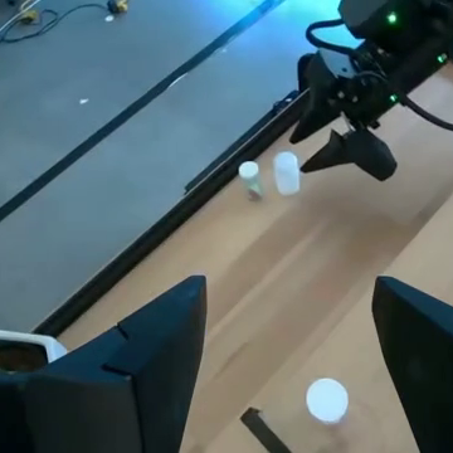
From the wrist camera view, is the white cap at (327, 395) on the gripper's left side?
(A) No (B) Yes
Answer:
(A) No
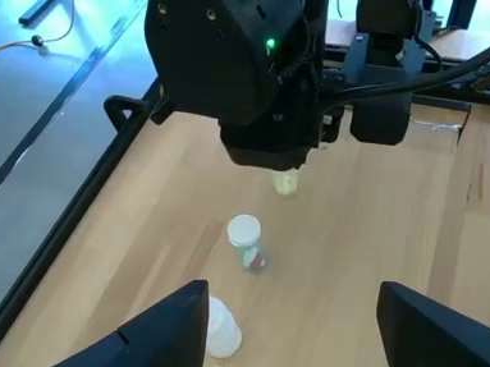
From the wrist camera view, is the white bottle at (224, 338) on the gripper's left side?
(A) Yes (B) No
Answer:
(A) Yes
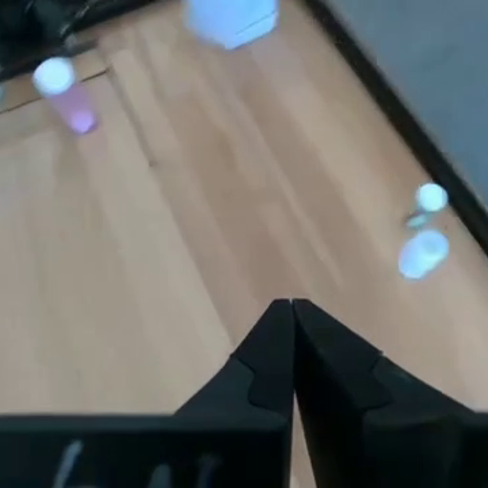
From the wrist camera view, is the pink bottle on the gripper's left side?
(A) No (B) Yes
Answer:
(B) Yes
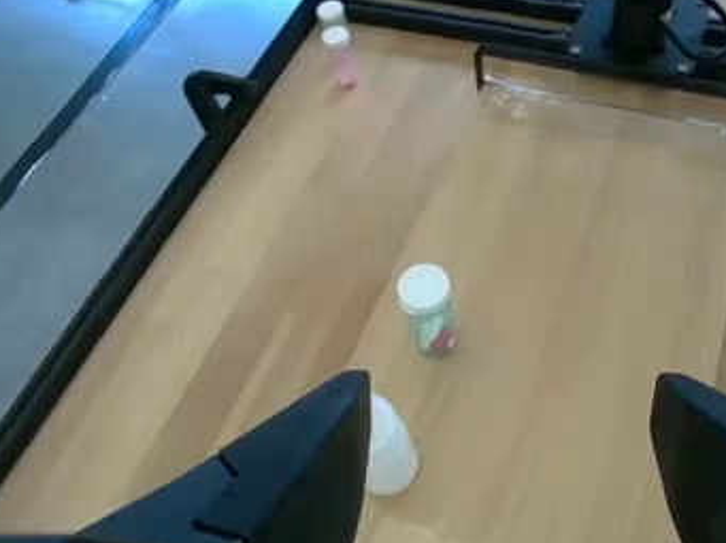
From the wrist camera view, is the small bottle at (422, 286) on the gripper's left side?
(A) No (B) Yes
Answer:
(B) Yes
